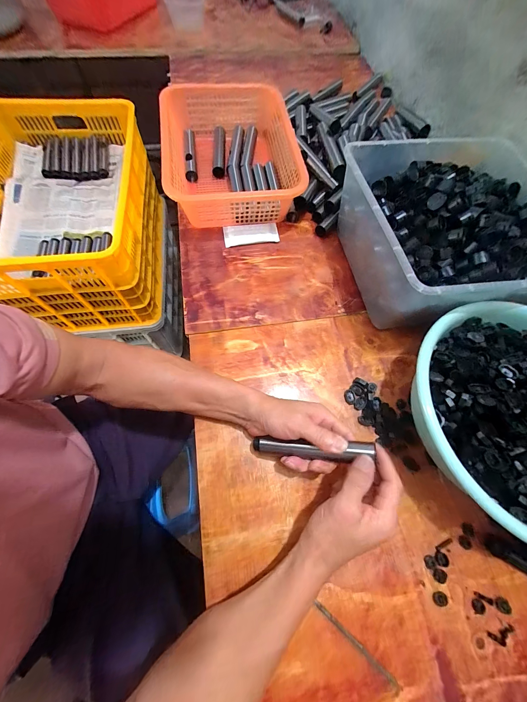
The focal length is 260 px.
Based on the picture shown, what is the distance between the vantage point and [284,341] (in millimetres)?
438

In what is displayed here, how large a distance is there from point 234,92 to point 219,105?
0.051 meters

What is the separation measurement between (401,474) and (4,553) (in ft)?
1.461

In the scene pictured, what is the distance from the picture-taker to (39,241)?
68.9cm

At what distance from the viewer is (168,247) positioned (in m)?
1.096

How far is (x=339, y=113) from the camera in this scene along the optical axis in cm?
64.5

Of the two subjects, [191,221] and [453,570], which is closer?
[453,570]

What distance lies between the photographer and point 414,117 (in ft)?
2.044

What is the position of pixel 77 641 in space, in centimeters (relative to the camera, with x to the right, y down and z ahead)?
(-25.1, 39.3, 34.8)

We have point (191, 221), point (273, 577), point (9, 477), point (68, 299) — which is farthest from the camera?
point (68, 299)

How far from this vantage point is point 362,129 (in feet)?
1.860

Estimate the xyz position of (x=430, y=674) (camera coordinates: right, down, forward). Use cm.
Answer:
(18.6, 36.1, 28.7)

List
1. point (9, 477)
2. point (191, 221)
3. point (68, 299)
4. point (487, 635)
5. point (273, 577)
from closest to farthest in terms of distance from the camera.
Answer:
point (9, 477), point (273, 577), point (487, 635), point (191, 221), point (68, 299)

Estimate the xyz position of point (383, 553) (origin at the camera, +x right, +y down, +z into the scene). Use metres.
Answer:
(0.152, 0.259, 0.328)

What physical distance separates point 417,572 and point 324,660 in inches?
5.72

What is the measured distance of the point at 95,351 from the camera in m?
0.334

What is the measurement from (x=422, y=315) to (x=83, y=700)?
2.345 ft

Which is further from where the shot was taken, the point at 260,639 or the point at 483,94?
the point at 483,94

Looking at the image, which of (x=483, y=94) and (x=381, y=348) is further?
(x=483, y=94)

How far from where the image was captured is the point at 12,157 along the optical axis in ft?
2.520

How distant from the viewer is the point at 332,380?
0.412m

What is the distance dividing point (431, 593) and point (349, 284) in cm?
45.8

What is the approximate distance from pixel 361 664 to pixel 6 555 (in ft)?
1.244
